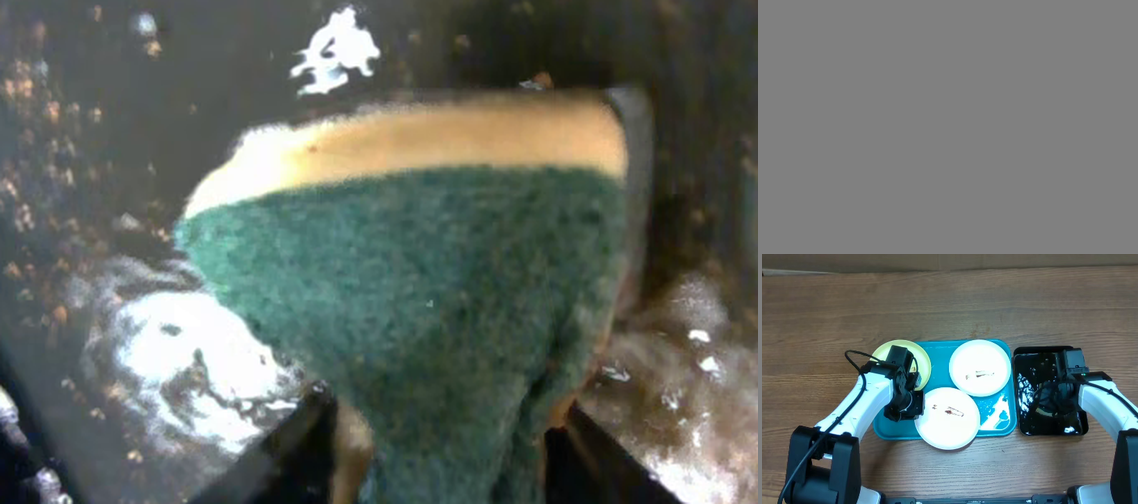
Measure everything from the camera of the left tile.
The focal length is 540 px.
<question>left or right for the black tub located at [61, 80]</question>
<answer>left</answer>
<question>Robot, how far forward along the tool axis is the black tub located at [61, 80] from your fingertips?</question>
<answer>0.8 in</answer>
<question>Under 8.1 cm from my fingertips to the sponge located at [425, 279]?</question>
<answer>yes</answer>
